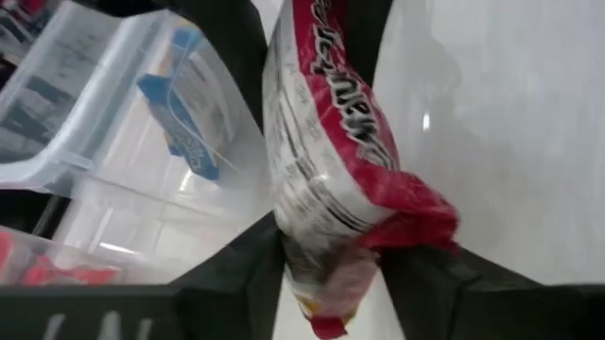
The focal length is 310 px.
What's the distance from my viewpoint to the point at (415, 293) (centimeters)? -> 7.6 cm
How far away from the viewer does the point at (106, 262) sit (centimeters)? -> 33.0 cm
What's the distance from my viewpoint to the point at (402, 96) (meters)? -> 0.237 m
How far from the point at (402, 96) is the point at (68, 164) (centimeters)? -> 21.6 cm
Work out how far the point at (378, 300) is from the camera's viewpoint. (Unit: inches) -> 7.2 in
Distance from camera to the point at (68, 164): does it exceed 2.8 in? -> Yes
